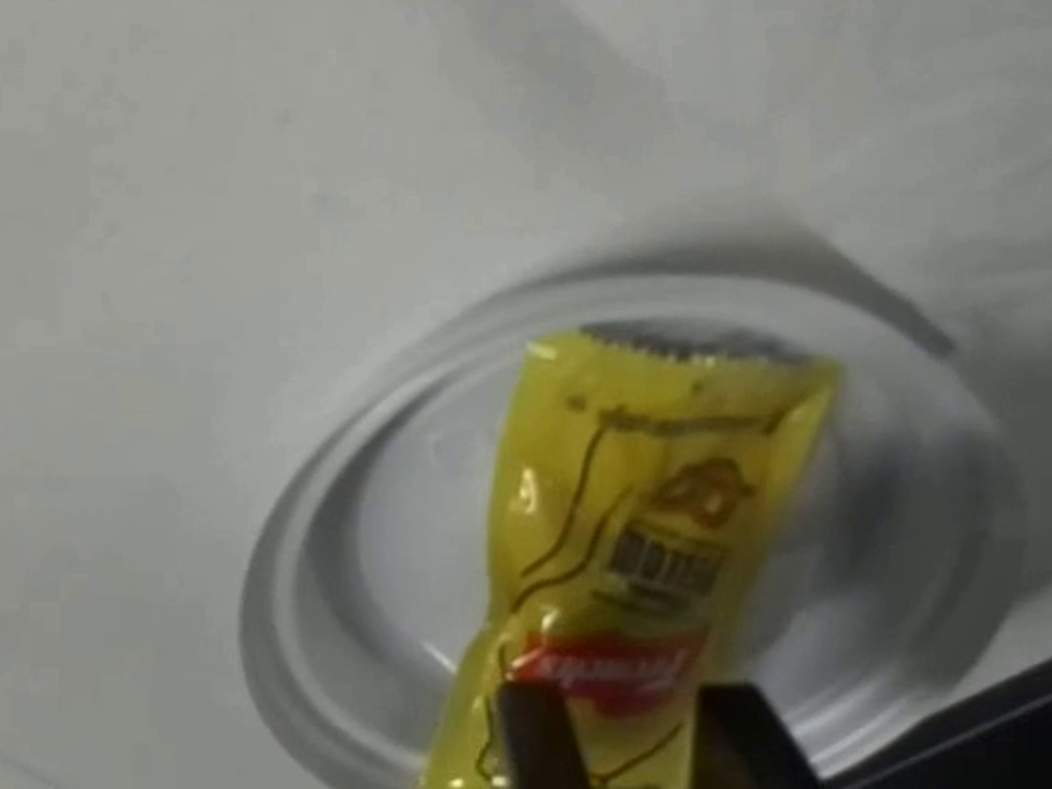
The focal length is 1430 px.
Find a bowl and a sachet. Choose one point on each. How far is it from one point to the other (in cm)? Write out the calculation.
Bowl: pixel (401, 538), depth ≈ 18.1 cm
Sachet: pixel (658, 530), depth ≈ 16.4 cm
Difference in the image plane ≈ 2.9 cm
Depth difference = 18.1 - 16.4 = 1.7 cm
Straight-line distance = sqrt(difference in the image plane^2 + depth difference^2) = sqrt(2.9^2 + 1.7^2) = 3.4 cm
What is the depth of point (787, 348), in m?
0.162
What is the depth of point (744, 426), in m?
0.161
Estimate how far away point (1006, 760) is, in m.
0.210
